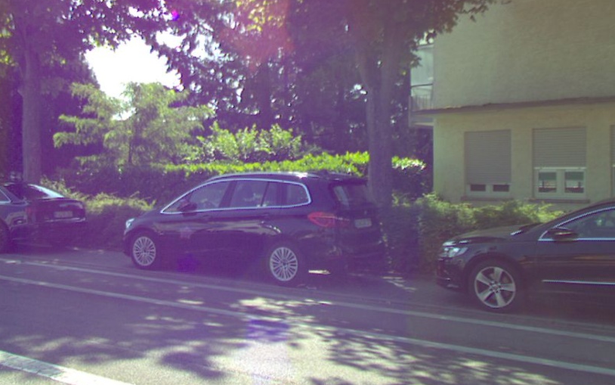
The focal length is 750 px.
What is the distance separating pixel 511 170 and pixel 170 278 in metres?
11.3

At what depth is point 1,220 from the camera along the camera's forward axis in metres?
14.6

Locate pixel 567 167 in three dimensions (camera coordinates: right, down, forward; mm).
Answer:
(6088, -612, 19494)

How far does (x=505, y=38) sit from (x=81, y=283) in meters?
13.7

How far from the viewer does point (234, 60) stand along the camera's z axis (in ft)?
118

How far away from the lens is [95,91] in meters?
23.2

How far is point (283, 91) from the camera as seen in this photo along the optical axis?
40.5 m

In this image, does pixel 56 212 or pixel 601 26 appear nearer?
pixel 56 212

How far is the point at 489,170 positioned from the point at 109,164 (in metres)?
11.3

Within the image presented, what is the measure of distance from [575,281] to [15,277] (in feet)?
24.8

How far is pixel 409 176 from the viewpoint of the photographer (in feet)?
66.3

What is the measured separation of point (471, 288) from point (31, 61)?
1380cm

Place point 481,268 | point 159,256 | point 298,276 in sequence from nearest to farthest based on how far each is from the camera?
point 481,268, point 298,276, point 159,256

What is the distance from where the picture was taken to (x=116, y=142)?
21630mm

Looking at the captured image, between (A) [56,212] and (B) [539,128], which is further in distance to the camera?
(B) [539,128]

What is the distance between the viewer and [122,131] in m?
22.5

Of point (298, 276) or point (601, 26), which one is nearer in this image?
point (298, 276)

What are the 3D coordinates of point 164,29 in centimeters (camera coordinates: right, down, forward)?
(-385, -425, 1978)

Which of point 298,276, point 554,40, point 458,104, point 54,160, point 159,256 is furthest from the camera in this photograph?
point 54,160

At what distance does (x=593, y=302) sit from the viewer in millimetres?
8859

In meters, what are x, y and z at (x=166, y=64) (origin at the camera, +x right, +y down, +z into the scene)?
(-6.83, -6.01, 35.66)

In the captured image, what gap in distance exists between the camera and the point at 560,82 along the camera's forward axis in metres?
19.5

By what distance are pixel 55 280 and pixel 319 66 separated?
26.6 metres
